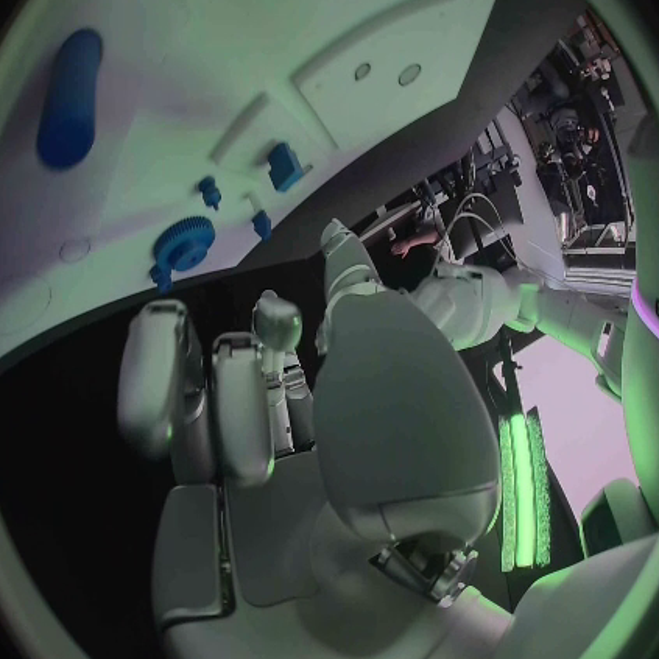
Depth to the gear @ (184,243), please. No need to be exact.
The depth is 15 cm.
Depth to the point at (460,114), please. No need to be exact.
The depth is 22 cm.
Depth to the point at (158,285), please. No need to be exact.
The depth is 17 cm.
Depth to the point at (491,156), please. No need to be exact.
The depth is 85 cm.
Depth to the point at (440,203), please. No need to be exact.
The depth is 119 cm.
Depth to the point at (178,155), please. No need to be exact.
The depth is 9 cm.
